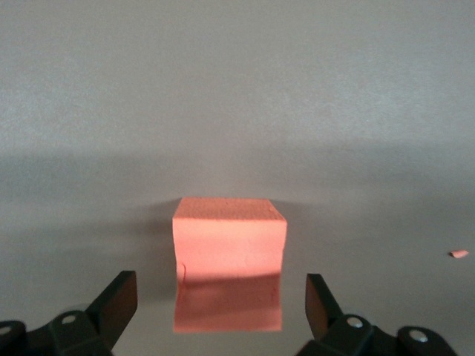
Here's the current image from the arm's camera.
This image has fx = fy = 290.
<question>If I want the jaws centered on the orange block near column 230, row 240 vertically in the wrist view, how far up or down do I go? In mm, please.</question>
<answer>35 mm up</answer>
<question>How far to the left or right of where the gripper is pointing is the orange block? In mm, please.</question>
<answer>6 mm right</answer>
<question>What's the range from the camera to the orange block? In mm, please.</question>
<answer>about 142 mm</answer>
